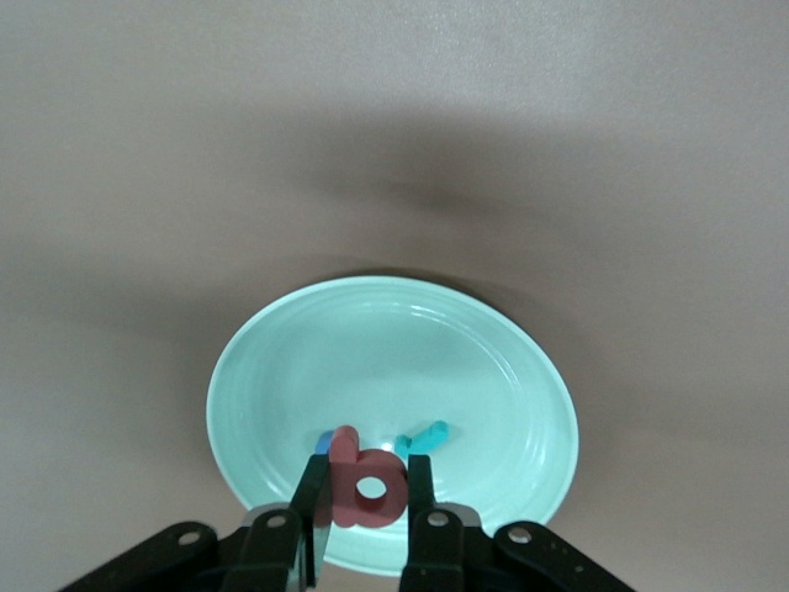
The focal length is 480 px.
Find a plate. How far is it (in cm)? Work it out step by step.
Pixel: (385, 357)
Edges: (211, 380), (576, 419)
Size in pixels = sqrt((576 - 211)^2 + (419 - 380)^2) = 367 px
True size ≈ 18.3 cm
Depth = focal length * true size / size in pixels = 480 * 18.3 / 367 = 23.9 cm
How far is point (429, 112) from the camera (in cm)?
20.8
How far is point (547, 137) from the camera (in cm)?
20.8
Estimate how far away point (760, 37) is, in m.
0.186
